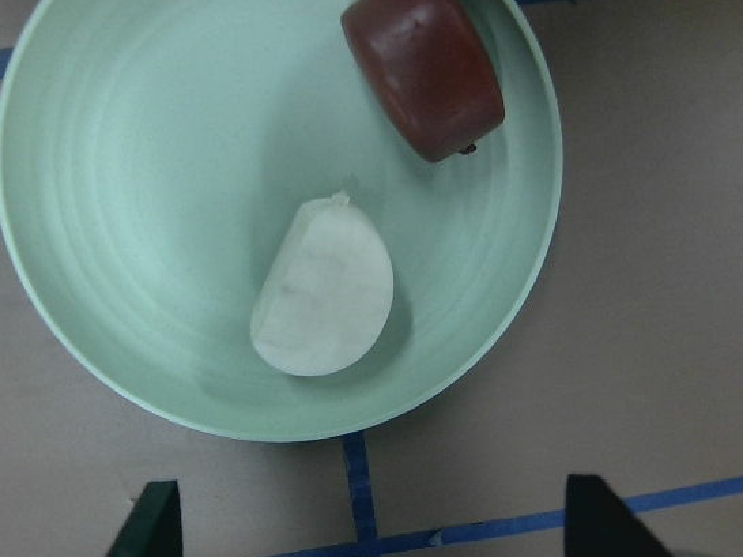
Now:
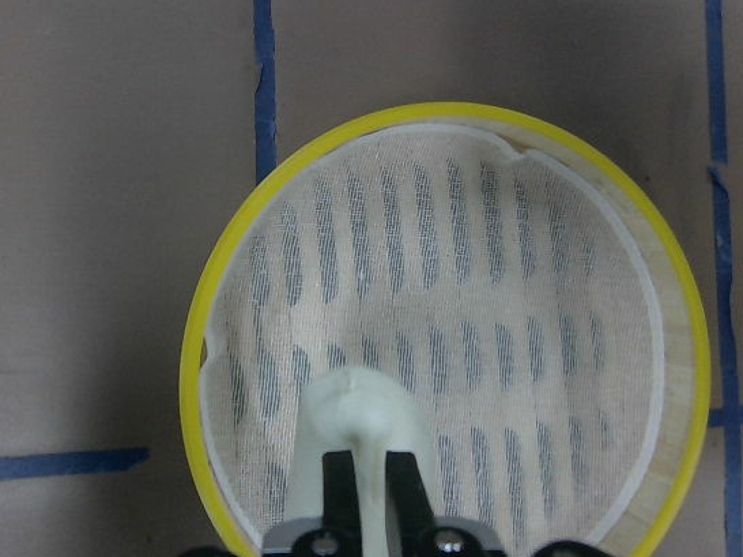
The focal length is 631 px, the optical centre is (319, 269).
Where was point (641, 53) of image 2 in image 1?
out of view
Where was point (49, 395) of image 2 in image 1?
out of view
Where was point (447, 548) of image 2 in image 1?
on the gripper
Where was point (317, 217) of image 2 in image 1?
out of view
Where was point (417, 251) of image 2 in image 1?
out of view
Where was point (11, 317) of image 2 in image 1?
out of view
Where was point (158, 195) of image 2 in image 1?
out of view
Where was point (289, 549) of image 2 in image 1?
on the gripper
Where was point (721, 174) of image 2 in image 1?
out of view
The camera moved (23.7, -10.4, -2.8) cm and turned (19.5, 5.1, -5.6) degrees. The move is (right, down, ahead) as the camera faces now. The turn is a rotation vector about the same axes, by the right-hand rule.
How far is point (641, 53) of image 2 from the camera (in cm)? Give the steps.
In image 1: out of view, so can't triangulate
Depth ~ 33.3 cm
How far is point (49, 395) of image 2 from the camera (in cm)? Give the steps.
In image 1: out of view, so can't triangulate
Depth ~ 28.9 cm
